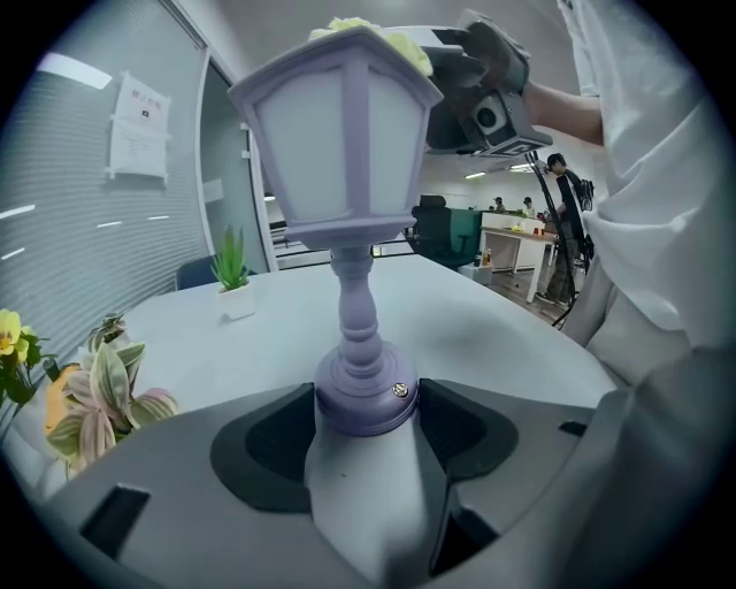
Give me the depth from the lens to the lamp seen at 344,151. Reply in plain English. 1.6 inches or so.
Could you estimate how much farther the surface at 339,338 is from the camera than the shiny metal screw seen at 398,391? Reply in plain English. by 3.2 inches
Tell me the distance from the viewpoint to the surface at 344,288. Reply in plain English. Depth: 3.0 inches.
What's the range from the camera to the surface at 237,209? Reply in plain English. The surface at 237,209 sits about 57.5 inches away.
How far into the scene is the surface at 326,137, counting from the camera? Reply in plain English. Its depth is about 1.5 inches.
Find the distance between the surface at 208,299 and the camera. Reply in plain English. The surface at 208,299 sits about 12.2 inches away.
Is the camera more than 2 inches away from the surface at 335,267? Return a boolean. true
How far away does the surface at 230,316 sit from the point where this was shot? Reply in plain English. About 8.6 inches from the camera.
